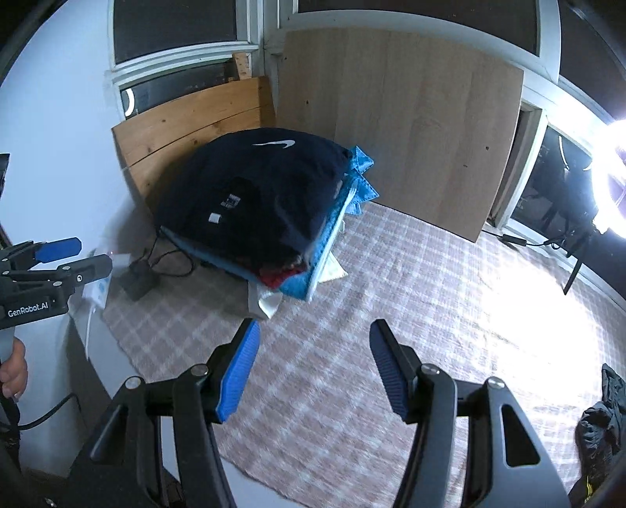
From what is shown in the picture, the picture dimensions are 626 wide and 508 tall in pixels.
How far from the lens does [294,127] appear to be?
0.543 metres

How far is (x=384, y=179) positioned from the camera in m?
0.498

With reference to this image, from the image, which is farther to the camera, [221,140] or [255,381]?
[221,140]

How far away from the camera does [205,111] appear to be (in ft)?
1.410

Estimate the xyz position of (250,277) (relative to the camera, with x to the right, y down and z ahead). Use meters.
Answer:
(-0.081, 0.021, 0.311)

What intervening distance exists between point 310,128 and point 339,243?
0.310m

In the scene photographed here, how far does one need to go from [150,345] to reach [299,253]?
26.7cm

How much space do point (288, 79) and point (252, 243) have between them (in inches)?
18.35

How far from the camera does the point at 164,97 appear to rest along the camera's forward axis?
0.378 m

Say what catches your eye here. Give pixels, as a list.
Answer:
- dark garment (598, 421)

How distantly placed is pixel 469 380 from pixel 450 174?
1.249ft

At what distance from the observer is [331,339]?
0.305 m

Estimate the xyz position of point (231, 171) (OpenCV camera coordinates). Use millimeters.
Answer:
(-128, -144, 352)

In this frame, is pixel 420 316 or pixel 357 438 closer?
pixel 357 438

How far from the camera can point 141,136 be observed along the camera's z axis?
1.081ft

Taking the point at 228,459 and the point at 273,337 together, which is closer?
the point at 228,459

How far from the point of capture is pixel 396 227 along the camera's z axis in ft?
1.521

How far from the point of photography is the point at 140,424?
46 millimetres
